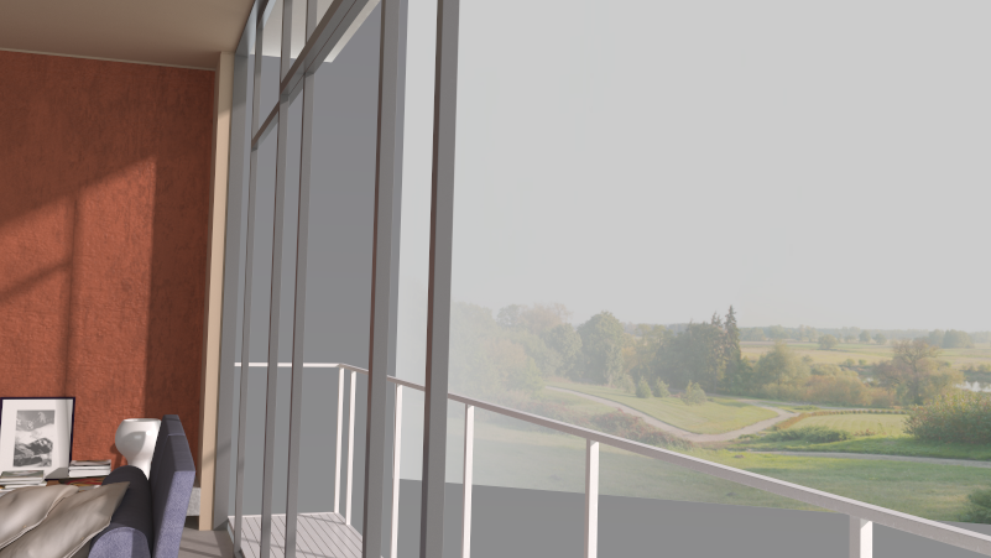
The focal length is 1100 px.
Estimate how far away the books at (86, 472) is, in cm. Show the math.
Edges: (68, 473), (109, 472)
Physical size ~ 27.1 cm
Size in the image = sqrt((109 - 68)**2 + (473 - 472)**2) = 41 px
Depth = focal length * physical size / size in the image = 1100 * 27.1 / 41 = 727.1 cm
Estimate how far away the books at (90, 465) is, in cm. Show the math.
Edges: (69, 463), (110, 466)
Physical size ~ 27.2 cm
Size in the image = sqrt((110 - 69)**2 + (466 - 463)**2) = 41 px
Depth = focal length * physical size / size in the image = 1100 * 27.2 / 41 = 729.8 cm
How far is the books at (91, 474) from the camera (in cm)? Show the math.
Edges: (68, 473), (109, 473)
Physical size ~ 26.4 cm
Size in the image = 109 - 68 = 41 px
Depth = focal length * physical size / size in the image = 1100 * 26.4 / 41 = 708.3 cm
